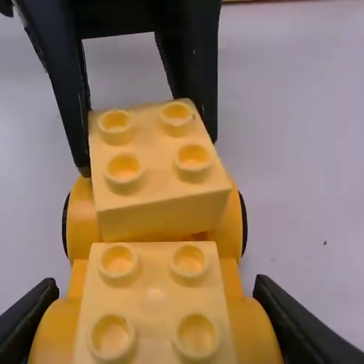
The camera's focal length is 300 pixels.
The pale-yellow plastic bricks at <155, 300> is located 2.9 centimetres from the end effector's fingertips.
